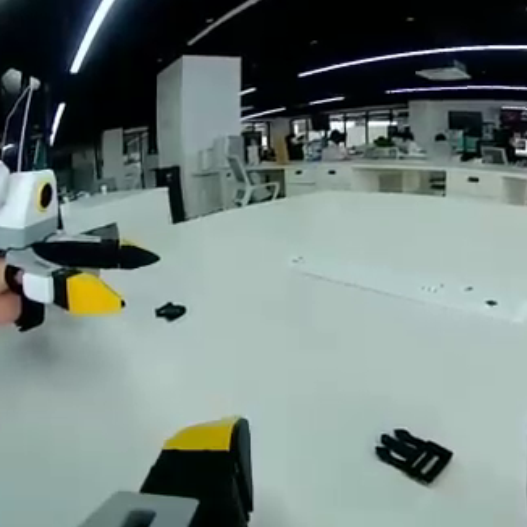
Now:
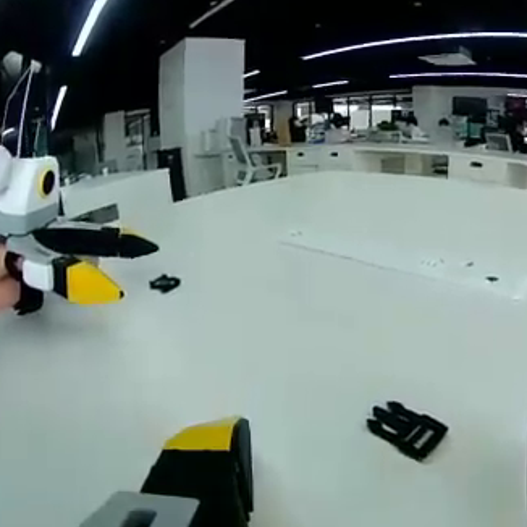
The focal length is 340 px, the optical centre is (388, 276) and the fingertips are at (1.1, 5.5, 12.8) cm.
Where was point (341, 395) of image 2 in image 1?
[347, 422]
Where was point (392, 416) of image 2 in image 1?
[399, 443]
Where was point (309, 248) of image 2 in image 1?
[311, 274]
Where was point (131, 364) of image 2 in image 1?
[138, 389]
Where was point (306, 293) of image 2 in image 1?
[308, 321]
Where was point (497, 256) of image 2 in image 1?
[495, 277]
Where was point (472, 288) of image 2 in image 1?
[472, 312]
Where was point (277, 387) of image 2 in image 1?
[280, 406]
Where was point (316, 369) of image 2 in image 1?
[321, 396]
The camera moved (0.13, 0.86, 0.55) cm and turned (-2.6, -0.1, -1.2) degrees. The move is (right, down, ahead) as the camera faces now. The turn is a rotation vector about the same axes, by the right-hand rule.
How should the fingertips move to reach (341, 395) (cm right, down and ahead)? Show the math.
Match in image 1: (347, 422)
Lens distortion: too large to triangulate
Depth by eye ≈ 15.8 cm
Right of the camera ≈ -2.3 cm
Down from the camera ≈ 5.8 cm
From the fingertips = (right, down, depth) − fingertips = (-2.3, 5.8, 15.8) − (1.1, 5.5, 12.8) = (-3.4, 0.3, 3.0) cm
Would closing now pinch that exact spot? no
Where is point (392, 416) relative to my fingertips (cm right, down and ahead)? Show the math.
Match in image 1: (399, 443)
Lens distortion: too large to triangulate
Depth by eye ≈ 14.0 cm
Right of the camera ≈ 0.1 cm
Down from the camera ≈ 6.1 cm
From the fingertips = (right, down, depth) − fingertips = (0.1, 6.1, 14.0) − (1.1, 5.5, 12.8) = (-1.0, 0.6, 1.2) cm
Would closing now pinch that exact spot? maybe
